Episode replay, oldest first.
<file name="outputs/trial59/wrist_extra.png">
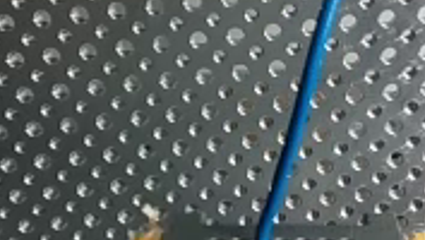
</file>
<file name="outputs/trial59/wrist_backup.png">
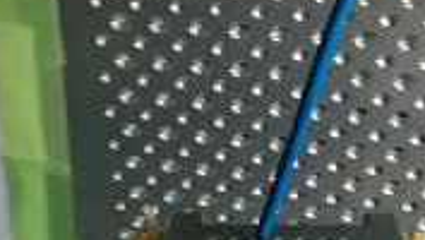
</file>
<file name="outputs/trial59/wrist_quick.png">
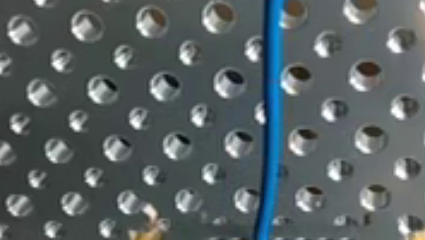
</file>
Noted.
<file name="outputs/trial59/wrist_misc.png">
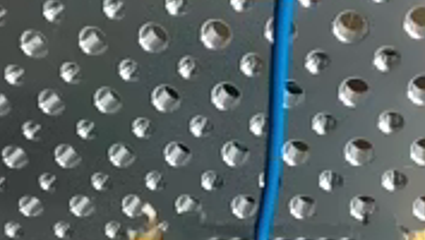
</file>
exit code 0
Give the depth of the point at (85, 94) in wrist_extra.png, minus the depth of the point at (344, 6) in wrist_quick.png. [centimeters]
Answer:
20.9 centimetres
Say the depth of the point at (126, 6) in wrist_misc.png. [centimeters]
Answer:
Roughly 22.2 centimetres
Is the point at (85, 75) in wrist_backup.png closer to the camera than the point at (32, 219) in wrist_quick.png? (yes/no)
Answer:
No
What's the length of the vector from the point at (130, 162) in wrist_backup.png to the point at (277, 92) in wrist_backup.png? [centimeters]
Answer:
Roughly 9.6 centimetres
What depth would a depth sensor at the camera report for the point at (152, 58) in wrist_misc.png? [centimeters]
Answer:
Roughly 22.6 centimetres
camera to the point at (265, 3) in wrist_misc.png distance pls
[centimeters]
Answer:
Roughly 20.9 centimetres
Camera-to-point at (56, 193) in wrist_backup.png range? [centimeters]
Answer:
Roughly 42.3 centimetres
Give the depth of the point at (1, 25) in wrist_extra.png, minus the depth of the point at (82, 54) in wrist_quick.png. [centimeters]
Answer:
17.7 centimetres
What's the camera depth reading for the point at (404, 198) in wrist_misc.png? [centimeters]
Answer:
Roughly 22.3 centimetres
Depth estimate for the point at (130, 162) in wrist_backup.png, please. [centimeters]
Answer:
Roughly 40.1 centimetres
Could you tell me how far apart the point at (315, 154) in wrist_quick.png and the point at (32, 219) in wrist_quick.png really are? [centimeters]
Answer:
Roughly 10.2 centimetres
